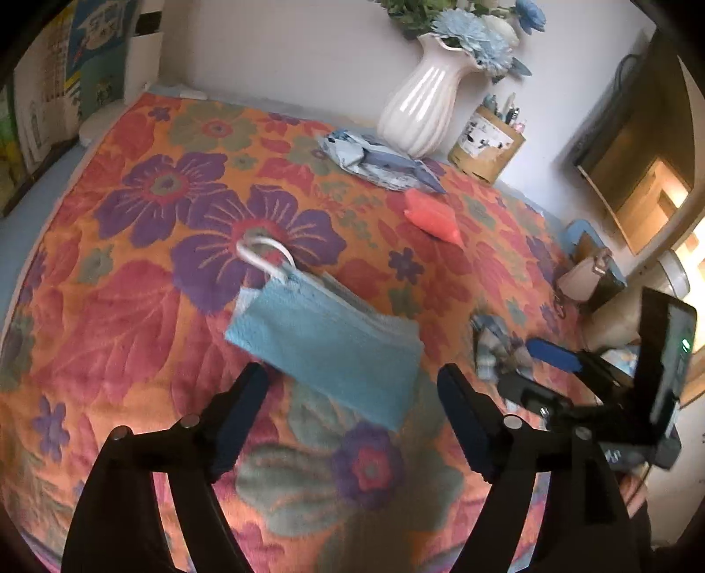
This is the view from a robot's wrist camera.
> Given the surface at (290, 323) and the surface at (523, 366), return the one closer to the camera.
the surface at (290, 323)
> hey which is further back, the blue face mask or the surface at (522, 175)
the surface at (522, 175)
